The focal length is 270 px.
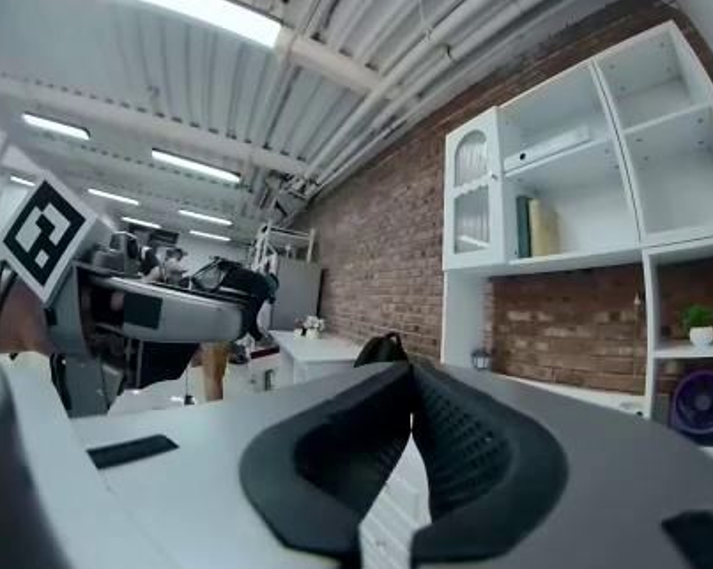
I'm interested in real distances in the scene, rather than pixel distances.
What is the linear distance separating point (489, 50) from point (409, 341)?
6.349 feet

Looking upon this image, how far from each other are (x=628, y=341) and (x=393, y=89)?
2.026m

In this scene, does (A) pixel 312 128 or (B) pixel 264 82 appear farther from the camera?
(A) pixel 312 128

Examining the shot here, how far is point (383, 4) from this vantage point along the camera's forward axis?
1171 mm

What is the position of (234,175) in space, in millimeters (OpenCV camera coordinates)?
(-1818, -1489, 3596)

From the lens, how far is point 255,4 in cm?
126.2

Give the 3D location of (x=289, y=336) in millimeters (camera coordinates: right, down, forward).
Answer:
(-636, 498, 2606)

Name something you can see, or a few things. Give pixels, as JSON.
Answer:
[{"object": "fan", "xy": [703, 405]}]

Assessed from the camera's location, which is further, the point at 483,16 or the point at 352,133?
the point at 352,133

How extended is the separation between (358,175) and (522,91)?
1.987 meters

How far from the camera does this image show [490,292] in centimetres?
122.0

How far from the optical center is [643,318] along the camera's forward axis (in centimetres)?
61.1

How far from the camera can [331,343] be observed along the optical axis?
244.4 centimetres

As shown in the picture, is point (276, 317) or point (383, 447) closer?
point (383, 447)

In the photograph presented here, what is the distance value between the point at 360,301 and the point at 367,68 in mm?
2034

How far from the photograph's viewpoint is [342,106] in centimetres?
233.1

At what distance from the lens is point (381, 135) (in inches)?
82.49

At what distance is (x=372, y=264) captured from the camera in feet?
7.566
